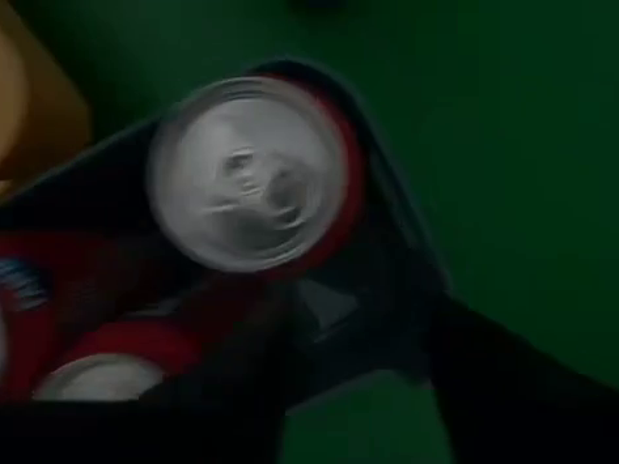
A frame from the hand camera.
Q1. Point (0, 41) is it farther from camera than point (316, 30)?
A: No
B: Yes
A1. A: No

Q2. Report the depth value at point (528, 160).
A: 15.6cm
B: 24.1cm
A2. B: 24.1cm

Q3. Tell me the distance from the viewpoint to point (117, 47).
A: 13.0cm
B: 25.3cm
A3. B: 25.3cm

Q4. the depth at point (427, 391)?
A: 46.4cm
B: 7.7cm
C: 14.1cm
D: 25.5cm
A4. D: 25.5cm

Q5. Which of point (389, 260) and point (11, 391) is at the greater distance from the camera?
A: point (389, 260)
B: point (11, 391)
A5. A: point (389, 260)

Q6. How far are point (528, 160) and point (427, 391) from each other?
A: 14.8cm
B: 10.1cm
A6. A: 14.8cm

